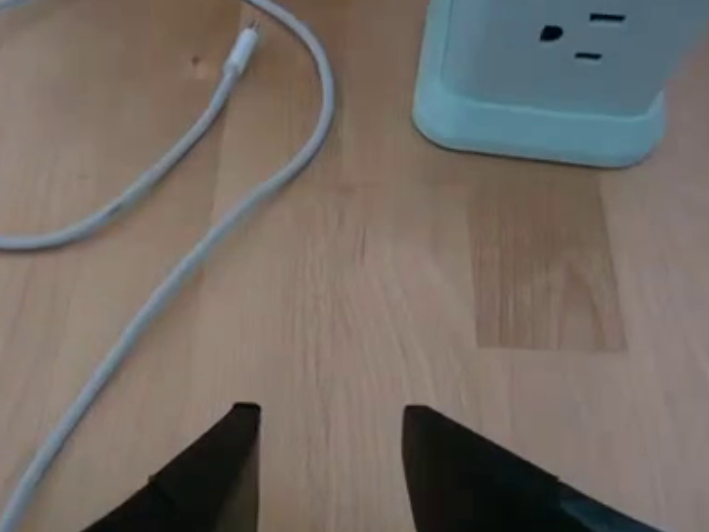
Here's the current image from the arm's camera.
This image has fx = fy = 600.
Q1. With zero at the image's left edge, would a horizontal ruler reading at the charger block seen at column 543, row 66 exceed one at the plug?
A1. yes

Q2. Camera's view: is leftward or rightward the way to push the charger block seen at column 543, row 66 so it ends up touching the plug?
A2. leftward

